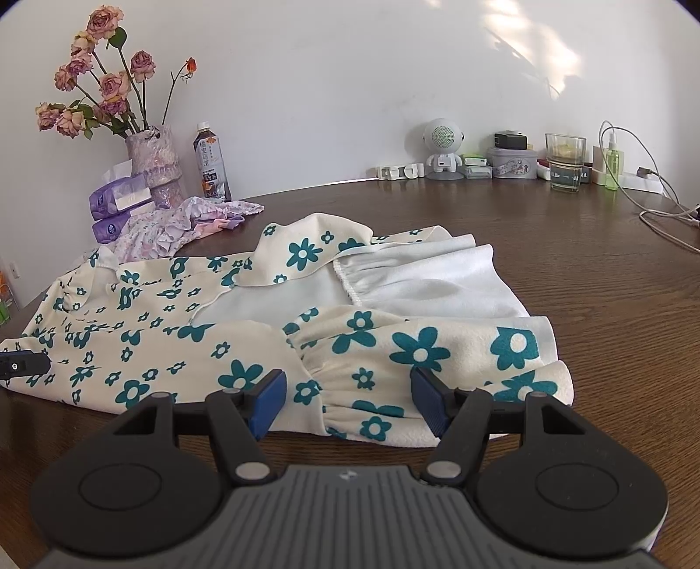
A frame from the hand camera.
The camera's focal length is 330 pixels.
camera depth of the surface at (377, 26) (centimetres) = 53.0
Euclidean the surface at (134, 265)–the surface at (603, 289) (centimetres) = 52.5
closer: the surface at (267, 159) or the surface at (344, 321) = surface at (344, 321)
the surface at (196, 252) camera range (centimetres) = 43.3
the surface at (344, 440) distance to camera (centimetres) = 14.7
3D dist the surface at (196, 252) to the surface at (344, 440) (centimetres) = 38.4
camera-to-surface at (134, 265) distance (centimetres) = 36.6
